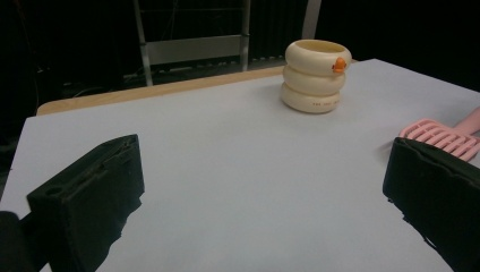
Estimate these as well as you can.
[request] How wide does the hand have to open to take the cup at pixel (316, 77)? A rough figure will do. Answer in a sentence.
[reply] The width across the cup at pixel (316, 77) works out to 10 centimetres.
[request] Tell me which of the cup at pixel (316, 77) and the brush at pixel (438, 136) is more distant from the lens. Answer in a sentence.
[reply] Between the cup at pixel (316, 77) and the brush at pixel (438, 136), the more distant from the lens is the cup.
